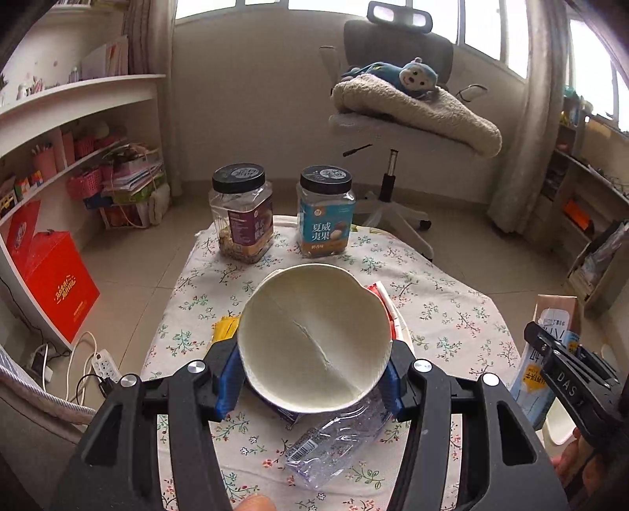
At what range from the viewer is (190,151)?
1.14 metres

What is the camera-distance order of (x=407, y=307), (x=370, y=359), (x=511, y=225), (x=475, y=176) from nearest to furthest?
1. (x=370, y=359)
2. (x=407, y=307)
3. (x=511, y=225)
4. (x=475, y=176)

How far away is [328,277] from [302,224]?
1.191 feet

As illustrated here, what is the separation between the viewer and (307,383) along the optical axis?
77mm

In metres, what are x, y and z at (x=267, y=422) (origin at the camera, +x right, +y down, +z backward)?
(-0.050, 0.190, -0.235)

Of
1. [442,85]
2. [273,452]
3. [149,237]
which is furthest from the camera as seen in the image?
[149,237]

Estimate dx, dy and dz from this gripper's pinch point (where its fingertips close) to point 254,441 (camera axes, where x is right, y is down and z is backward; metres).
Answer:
(-0.063, 0.172, -0.084)

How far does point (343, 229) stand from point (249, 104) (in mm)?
997

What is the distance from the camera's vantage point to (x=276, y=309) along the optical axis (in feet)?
0.29

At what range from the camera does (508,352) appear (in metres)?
0.30

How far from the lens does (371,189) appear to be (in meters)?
1.33

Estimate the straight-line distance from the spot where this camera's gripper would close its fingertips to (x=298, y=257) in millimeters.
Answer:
347

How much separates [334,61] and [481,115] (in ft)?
3.33

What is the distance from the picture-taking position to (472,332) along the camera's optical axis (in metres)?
0.34

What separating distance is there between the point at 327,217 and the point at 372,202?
623 mm

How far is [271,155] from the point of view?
1.21 m

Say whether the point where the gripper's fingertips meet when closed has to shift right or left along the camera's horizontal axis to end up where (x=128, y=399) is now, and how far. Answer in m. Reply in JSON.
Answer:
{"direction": "left", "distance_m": 0.055}

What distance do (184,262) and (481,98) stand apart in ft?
5.86

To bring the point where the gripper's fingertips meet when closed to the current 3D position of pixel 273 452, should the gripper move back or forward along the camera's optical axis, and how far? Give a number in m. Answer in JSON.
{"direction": "forward", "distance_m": 0.075}

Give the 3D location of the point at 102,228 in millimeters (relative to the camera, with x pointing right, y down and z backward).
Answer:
(-1191, -184, -999)

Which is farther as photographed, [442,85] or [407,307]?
[442,85]

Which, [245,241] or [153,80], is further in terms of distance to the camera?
[153,80]

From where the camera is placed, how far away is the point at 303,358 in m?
0.08

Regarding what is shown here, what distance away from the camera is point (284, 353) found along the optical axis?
0.269 feet

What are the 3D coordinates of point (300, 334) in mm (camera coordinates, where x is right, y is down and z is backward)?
(-4, 27, -85)

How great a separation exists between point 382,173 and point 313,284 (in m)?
1.35

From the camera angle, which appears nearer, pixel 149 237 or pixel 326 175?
pixel 326 175
